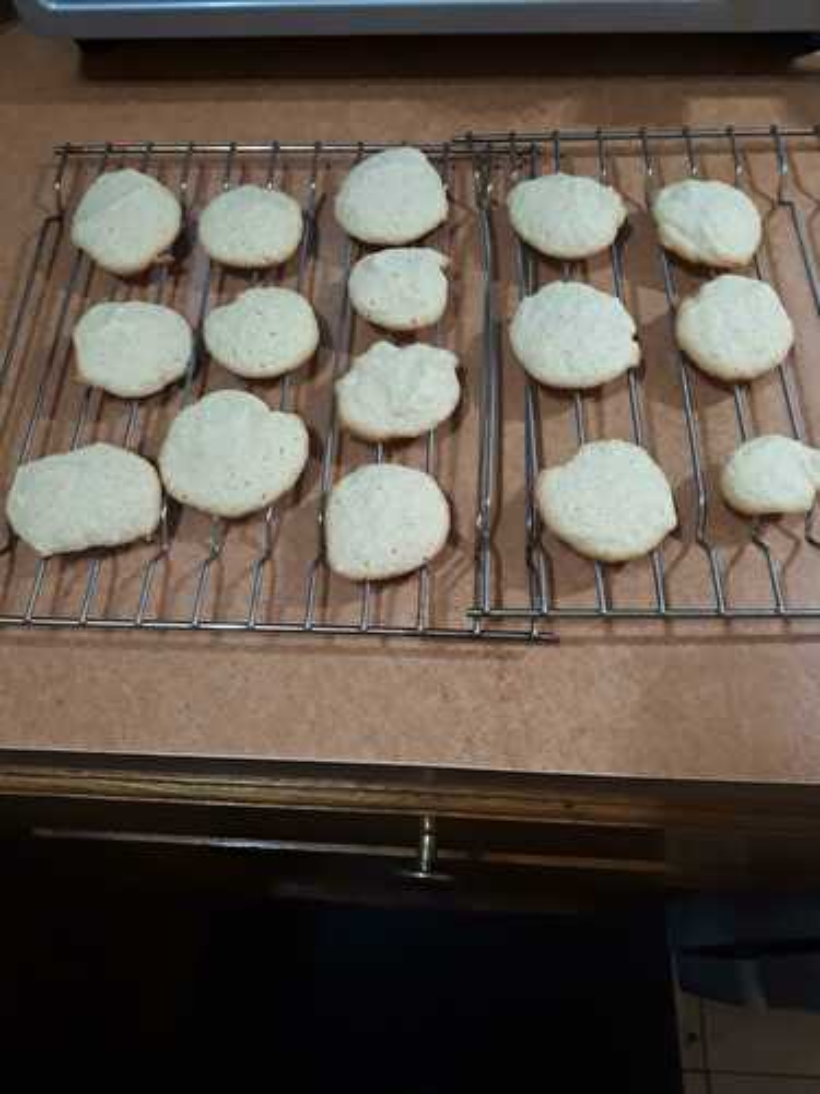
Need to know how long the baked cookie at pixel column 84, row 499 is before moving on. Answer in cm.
It comes to about 9.2 centimetres.
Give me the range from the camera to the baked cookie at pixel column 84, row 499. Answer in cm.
Around 80.1 centimetres.
